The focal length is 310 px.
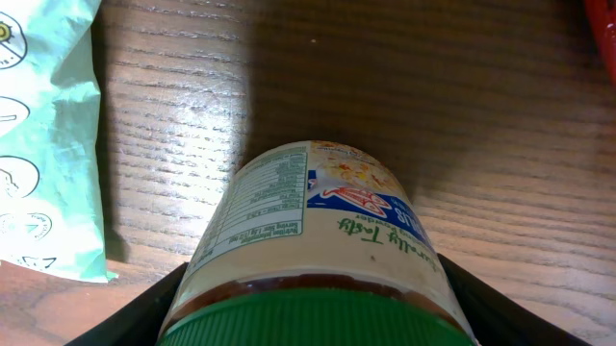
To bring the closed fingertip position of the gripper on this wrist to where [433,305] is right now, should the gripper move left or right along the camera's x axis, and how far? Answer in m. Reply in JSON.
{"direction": "right", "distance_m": 0.023}

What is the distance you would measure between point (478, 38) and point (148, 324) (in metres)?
0.109

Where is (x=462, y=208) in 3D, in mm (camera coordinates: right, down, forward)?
(57, 13, 113)

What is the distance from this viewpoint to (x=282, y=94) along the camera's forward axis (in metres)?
0.096

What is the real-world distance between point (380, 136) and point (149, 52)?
75 millimetres

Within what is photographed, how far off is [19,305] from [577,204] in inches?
9.42

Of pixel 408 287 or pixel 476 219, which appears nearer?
pixel 408 287

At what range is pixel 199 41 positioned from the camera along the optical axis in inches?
3.50

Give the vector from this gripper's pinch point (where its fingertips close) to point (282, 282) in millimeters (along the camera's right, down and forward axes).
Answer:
(-4, -16, -42)

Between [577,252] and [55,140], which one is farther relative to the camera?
[577,252]

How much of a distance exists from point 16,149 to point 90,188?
2.6 cm

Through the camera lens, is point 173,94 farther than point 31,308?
No

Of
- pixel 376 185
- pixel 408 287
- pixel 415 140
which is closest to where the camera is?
pixel 408 287

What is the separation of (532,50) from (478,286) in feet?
0.222

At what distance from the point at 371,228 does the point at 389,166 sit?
47 millimetres

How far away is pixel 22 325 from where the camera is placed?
152mm

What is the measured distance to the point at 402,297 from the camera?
0.173 feet

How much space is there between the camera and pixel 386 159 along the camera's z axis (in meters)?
0.105

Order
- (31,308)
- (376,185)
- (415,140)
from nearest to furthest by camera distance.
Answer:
(376,185) → (415,140) → (31,308)

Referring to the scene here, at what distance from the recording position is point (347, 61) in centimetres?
9.1

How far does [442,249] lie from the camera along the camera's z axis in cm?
12.2

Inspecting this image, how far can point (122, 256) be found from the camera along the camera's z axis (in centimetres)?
12.9

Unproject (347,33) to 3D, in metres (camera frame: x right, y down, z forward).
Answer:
(0.012, -0.039, 0.087)

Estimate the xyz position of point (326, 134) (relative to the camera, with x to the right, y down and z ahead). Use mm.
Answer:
(7, -12, 102)

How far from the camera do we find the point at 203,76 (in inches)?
3.69

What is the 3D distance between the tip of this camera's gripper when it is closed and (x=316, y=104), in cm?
5.6

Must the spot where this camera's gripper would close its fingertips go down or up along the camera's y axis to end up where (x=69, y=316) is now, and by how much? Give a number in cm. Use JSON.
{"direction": "down", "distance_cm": 3.5}
